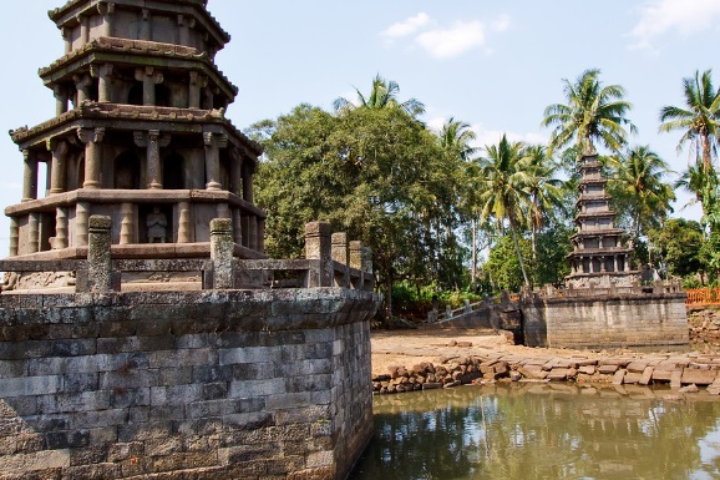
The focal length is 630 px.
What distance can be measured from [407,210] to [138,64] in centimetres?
1873

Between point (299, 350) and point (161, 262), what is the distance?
228cm

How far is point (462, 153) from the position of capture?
41.8 m

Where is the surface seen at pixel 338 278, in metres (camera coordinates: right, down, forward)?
(-0.36, 0.65, 11.10)

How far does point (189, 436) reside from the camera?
8.51m

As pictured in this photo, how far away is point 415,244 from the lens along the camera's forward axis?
1256 inches

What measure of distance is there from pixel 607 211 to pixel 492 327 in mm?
9006

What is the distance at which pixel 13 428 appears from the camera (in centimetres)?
788

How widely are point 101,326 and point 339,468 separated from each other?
4.08 m

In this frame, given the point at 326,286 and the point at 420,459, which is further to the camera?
the point at 420,459

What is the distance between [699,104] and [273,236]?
28.6 m

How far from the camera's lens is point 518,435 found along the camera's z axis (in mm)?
14275

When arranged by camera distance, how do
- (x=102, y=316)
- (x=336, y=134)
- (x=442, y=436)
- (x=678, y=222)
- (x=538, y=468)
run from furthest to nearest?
1. (x=678, y=222)
2. (x=336, y=134)
3. (x=442, y=436)
4. (x=538, y=468)
5. (x=102, y=316)

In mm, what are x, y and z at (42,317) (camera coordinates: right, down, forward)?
(-3781, 908, 7871)

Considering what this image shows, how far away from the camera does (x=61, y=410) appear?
26.4 feet

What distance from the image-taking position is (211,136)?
13.1 meters

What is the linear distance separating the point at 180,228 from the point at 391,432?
6692 mm

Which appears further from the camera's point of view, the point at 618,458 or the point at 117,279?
the point at 618,458

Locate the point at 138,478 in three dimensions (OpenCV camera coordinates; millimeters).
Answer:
(-2762, 2974, 8305)

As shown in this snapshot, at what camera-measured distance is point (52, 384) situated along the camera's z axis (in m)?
8.03

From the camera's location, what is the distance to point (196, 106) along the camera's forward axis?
13.7 meters

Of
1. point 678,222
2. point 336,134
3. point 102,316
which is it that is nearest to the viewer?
point 102,316
